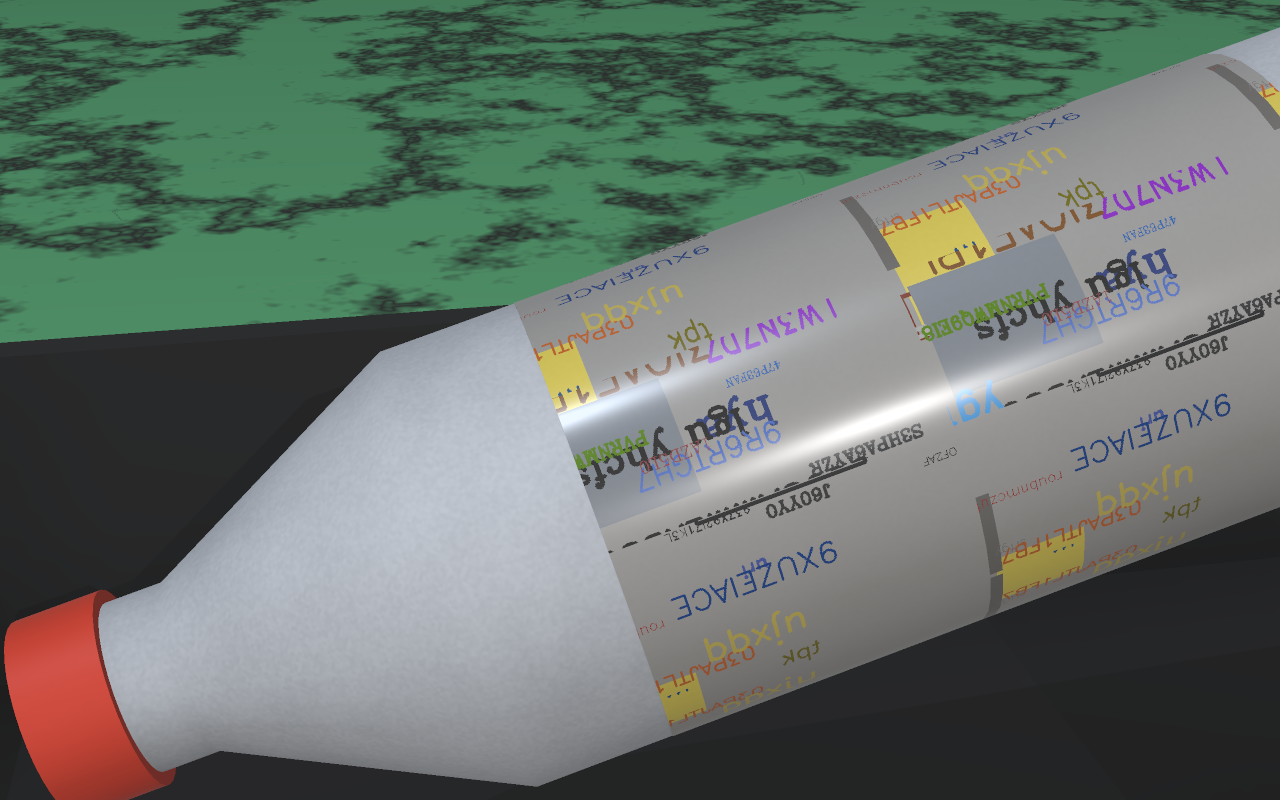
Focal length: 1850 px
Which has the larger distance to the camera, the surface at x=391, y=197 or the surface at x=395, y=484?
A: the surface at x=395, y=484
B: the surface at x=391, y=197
B
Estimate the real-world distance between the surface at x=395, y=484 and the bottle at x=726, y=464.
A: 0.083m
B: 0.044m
B
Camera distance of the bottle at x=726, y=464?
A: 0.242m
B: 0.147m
A
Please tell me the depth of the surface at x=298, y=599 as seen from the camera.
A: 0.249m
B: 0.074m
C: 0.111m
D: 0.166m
A
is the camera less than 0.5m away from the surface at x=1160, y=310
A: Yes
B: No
A
